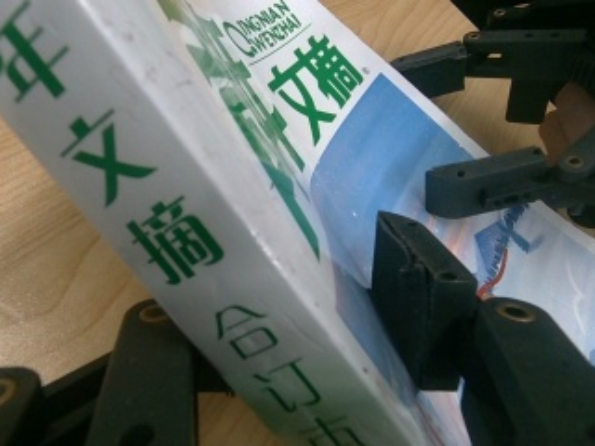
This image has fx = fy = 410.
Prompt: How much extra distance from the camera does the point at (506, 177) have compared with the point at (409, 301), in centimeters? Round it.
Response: The depth gap between the point at (409, 301) and the farther point at (506, 177) is 7 centimeters.

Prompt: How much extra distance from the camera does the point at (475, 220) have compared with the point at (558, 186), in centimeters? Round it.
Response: The depth gap between the point at (558, 186) and the farther point at (475, 220) is 3 centimeters.

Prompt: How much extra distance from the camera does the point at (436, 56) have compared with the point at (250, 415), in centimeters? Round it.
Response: The depth gap between the point at (250, 415) and the farther point at (436, 56) is 8 centimeters.

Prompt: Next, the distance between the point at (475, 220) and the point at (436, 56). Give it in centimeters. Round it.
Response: The 3D distance between the point at (475, 220) and the point at (436, 56) comes to 8 centimeters.

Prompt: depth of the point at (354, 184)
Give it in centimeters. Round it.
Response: The point at (354, 184) sits 15 centimeters from the camera.

